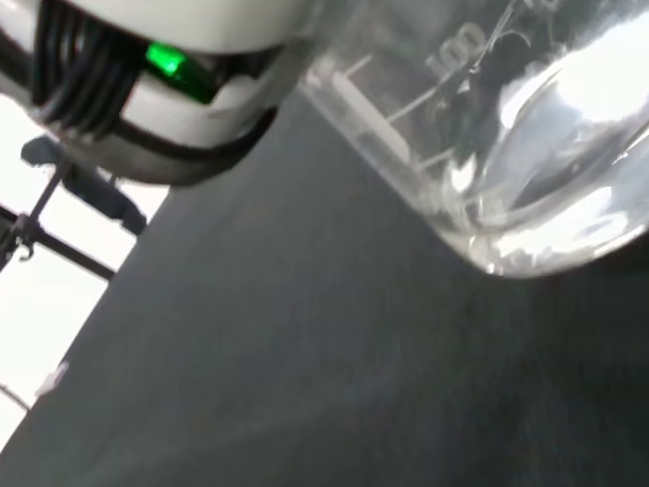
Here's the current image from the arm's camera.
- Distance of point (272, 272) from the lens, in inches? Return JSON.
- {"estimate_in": 11.3}
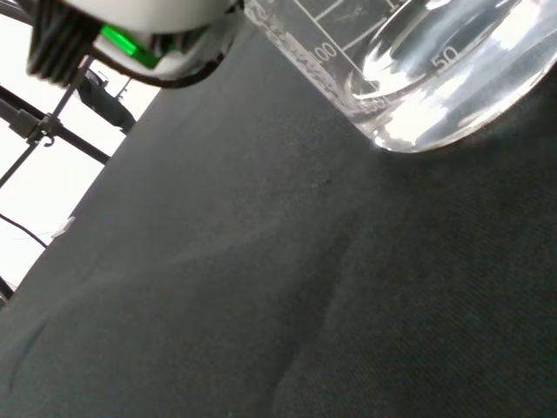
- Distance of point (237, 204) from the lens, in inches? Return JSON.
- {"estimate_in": 8.7}
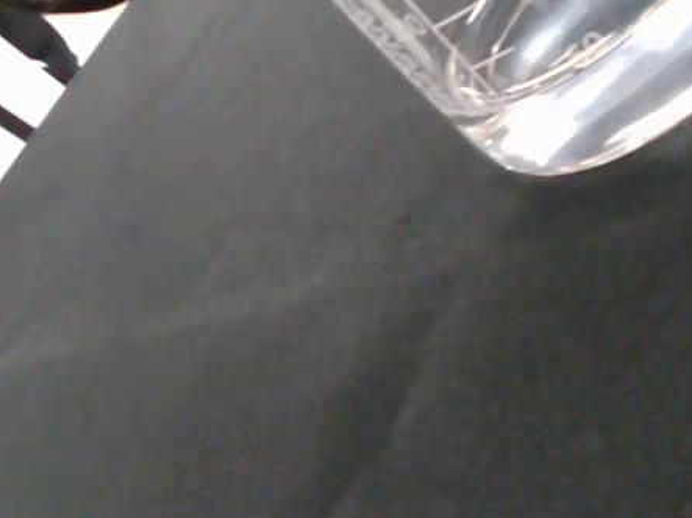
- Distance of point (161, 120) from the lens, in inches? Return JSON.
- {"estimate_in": 15.5}
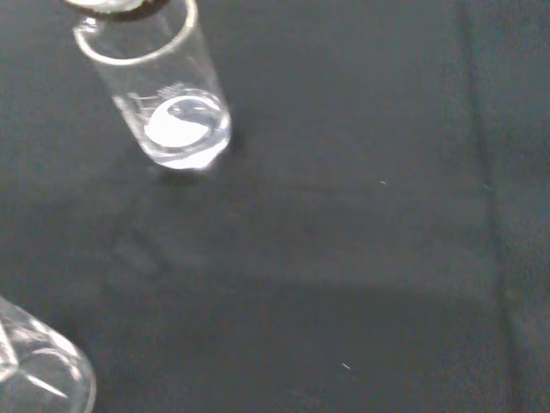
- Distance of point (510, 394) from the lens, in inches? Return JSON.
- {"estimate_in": 10.2}
